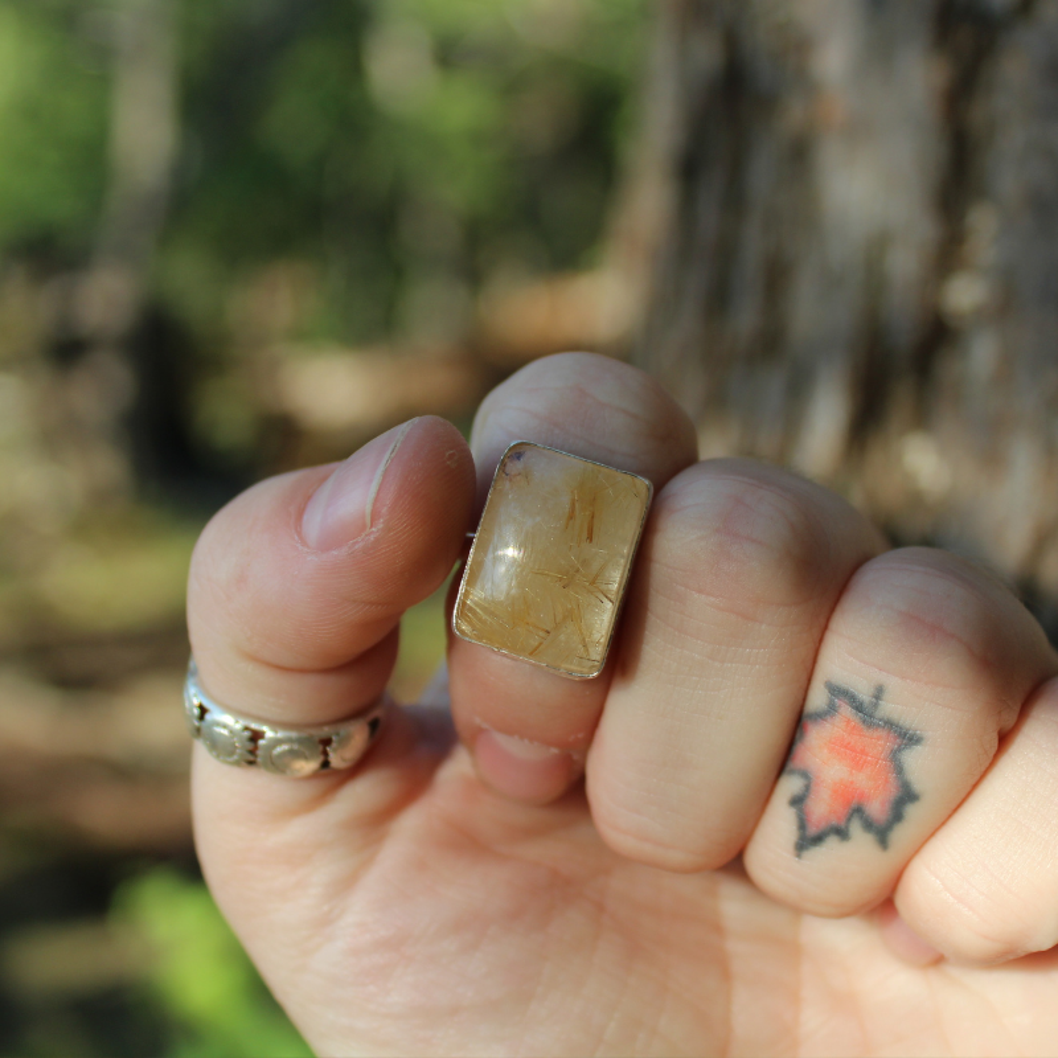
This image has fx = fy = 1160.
I'm curious how wide the rutilated quartz ring at x=550, y=560 is.
15 millimetres
Estimate the physical length of the silver ring band at x=279, y=741 from the picture.
[A] 180 millimetres
[B] 40 millimetres
[C] 19 millimetres
[D] 85 millimetres
[C] 19 millimetres
How much distance lies between the silver ring band at x=279, y=741 and the rutilated quartz ring at x=550, y=560, point to point?
[A] 38 millimetres
[B] 9 millimetres
[C] 75 millimetres
[D] 19 millimetres
[A] 38 millimetres
Camera-to-rutilated quartz ring at x=550, y=560 range?
[A] 414 millimetres
[B] 56 millimetres
[C] 109 millimetres
[D] 212 millimetres
[C] 109 millimetres
